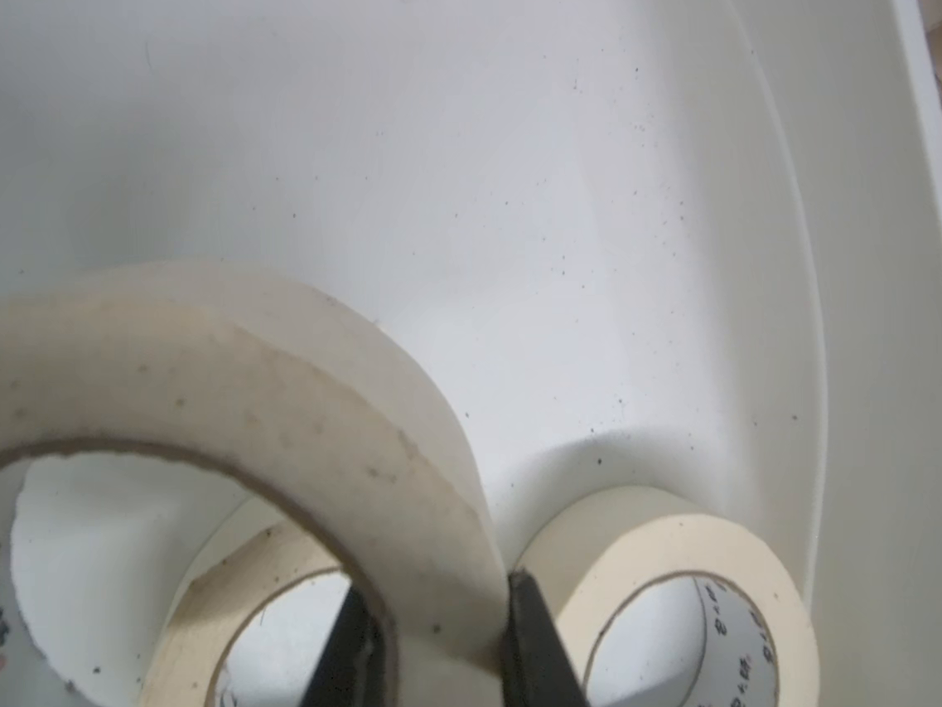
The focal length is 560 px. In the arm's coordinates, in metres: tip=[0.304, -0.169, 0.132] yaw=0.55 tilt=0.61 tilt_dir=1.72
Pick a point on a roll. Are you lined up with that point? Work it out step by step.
Roll: at (630, 540)
Where the gripper would land if lowered vertically: (449, 601)
Error right in the image ≈ 0.084 m
Error up in the image ≈ -0.021 m (measured parallel to the ground, though from here the point appears above the landing spot)
Image right, in the arm's axes = (cos(yaw), sin(yaw)) = (cos(0.55), sin(0.55)) = (0.853, 0.523)
Image up, in the arm's axes = (-sin(yaw), cos(yaw)) = (-0.523, 0.853)
Move = error right * image right + error up * image up = 0.084 * (0.853, 0.523) + (-0.021) * (-0.523, 0.853) = (0.083, 0.026) m
Goal = tip + move = (0.304, -0.169) + (0.083, 0.026) = (0.387, -0.143) m
Length of the move = sqrt(0.083^2 + 0.026^2) = 0.087 m
Lined up (within 0.02 m)? 0.087 >= 0.02, so no
